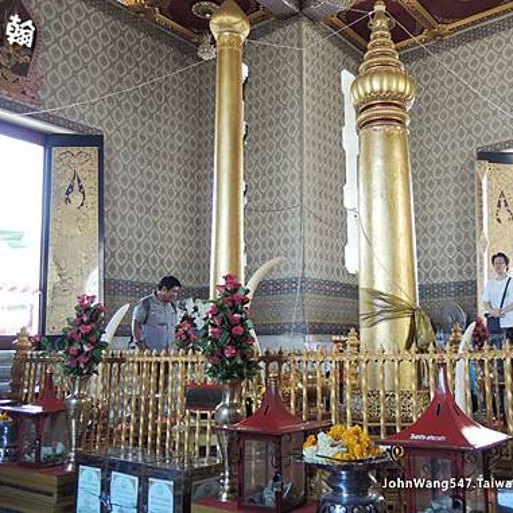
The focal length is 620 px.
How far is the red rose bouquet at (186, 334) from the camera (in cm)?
433.6
